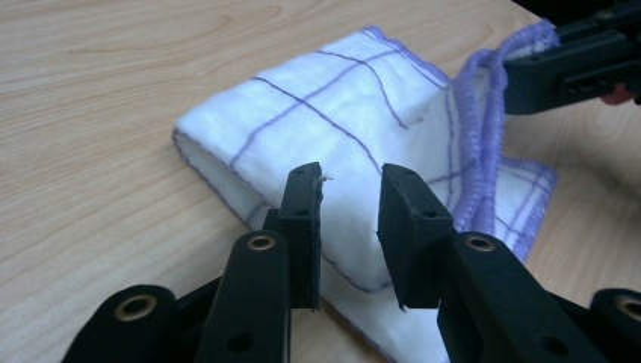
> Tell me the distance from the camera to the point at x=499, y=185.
0.174 m
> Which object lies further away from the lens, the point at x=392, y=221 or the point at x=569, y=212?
the point at x=569, y=212
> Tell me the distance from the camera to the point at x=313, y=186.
0.086 m
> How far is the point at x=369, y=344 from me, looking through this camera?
0.119 m
